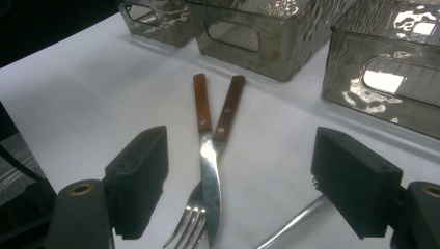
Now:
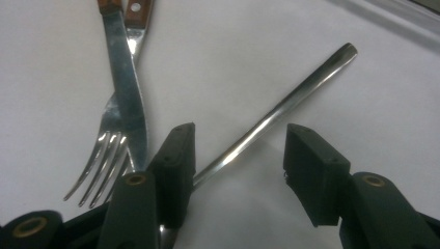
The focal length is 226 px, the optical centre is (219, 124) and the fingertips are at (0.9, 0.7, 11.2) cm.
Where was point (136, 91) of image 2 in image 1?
[216, 180]
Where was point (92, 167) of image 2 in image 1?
[182, 227]
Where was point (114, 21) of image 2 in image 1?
[206, 135]
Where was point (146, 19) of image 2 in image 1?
[226, 137]
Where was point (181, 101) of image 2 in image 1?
[245, 190]
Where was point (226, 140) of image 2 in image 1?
[277, 223]
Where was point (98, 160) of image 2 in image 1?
[185, 223]
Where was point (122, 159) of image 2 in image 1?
[201, 226]
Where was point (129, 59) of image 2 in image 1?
[213, 160]
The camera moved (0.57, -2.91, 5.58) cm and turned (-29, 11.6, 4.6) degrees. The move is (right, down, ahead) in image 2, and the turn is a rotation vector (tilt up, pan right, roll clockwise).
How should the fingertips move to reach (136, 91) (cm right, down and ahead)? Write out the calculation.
Match in image 1: (216, 180)
Lens distortion: small
With the camera's turn undone = (216, 180) rotated by (29, -11.6, -4.6) degrees = (168, 65)
Disparity in x = 168 - 136 = 32 px
Pixels from centre = 168 - 219 = -51 px
Depth = (focal length × move right - pixels from centre × move ahead) / disparity = (226 × 0.57 - (-51) × 5.58) / 32 = (128.82 - (-284.58)) / 32 = 413.4 / 32 = 12.9 cm
Right of the camera = (x - centre x) × depth / focal length = (136 - 219) × 12.9 / 226 = -4.7 cm
Down from the camera = (y - centre y) × depth / focal length = (91 - 124) × 12.9 / 226 = -1.9 cm
From the fingertips = (right, down, depth) - fingertips = (-4.7, -1.9, 12.9) - (0.9, 0.7, 11.2) = (-5.6, -2.6, 1.7) cm
Between the fingers? no
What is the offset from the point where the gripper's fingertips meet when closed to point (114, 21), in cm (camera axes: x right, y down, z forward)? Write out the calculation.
Match in image 1: (206, 135)
Lens distortion: small
With the camera's turn undone = (206, 135) rotated by (29, -11.6, -4.6) degrees = (150, 14)
Disparity in x = 150 - 114 = 36 px
Pixels from centre = 150 - 219 = -69 px
Depth = (focal length × move right - pixels from centre × move ahead) / disparity = (226 × 0.57 - (-69) × 5.58) / 36 = (128.82 - (-385.02)) / 36 = 513.84 / 36 = 14.3 cm
Right of the camera = (x - centre x) × depth / focal length = (114 - 219) × 14.3 / 226 = -6.6 cm
Down from the camera = (y - centre y) × depth / focal length = (21 - 124) × 14.3 / 226 = -6.5 cm
From the fingertips = (right, down, depth) - fingertips = (-6.6, -6.5, 14.3) - (0.9, 0.7, 11.2) = (-7.5, -7.2, 3.1) cm
Between the fingers? no
